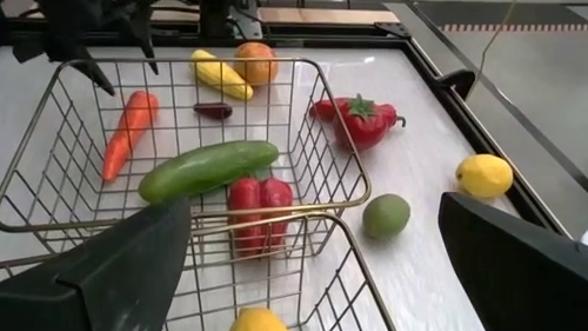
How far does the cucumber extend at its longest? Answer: 16 cm
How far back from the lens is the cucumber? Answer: 42 cm
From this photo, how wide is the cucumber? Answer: 5 cm
